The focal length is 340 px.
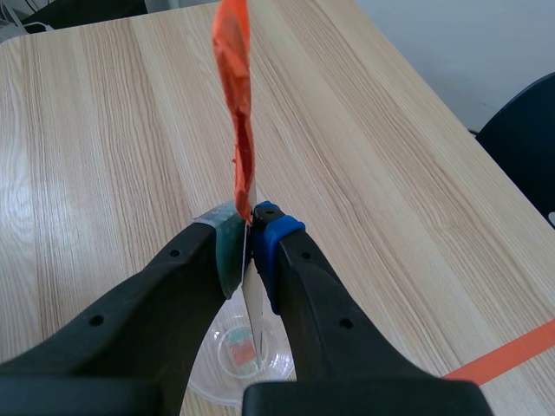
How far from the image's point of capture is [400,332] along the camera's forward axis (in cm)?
34.2

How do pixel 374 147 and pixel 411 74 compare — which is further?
pixel 411 74

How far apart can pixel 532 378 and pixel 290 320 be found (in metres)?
0.363

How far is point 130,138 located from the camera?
1.437 ft

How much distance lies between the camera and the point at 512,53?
74.1 cm

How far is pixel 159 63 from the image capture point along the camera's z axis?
19.99 inches

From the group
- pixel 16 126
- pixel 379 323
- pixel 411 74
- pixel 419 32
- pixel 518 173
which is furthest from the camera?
pixel 419 32

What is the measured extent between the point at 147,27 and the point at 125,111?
0.185 meters

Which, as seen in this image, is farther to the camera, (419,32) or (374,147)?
(419,32)

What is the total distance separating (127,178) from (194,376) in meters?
0.240

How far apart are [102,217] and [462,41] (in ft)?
2.755

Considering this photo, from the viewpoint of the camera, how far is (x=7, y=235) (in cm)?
36.6

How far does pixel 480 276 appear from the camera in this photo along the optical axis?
37.5 centimetres

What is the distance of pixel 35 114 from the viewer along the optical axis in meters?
0.446

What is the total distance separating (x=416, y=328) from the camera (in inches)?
13.58

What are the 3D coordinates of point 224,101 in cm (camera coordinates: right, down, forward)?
(-8.3, -14.8, 48.0)

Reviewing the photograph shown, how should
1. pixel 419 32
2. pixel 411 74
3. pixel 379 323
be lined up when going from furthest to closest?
pixel 419 32 → pixel 411 74 → pixel 379 323

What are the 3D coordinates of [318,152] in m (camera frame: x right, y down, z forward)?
(0.047, -0.071, 0.447)

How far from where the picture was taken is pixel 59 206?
1.266 feet

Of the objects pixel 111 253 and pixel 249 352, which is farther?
pixel 111 253

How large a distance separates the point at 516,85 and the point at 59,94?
0.917 metres

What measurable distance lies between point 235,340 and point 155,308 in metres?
0.275

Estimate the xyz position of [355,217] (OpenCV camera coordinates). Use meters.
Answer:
(0.085, 0.013, 0.404)
